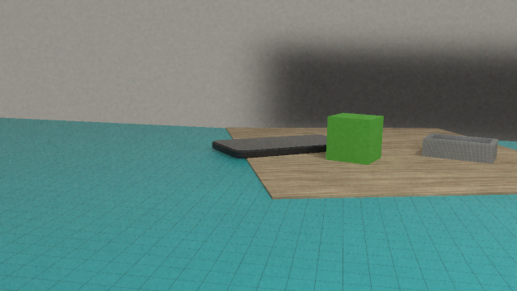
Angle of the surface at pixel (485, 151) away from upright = 0 degrees
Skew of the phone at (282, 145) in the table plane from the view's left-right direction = 28 degrees
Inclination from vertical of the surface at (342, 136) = 0 degrees
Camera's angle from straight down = 80 degrees
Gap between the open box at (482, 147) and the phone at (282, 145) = 7.6 centimeters
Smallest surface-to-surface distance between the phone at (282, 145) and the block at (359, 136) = 1.0 centimeters
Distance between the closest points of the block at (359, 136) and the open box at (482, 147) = 5.0 centimeters
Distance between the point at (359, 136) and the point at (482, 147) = 13.3 centimeters
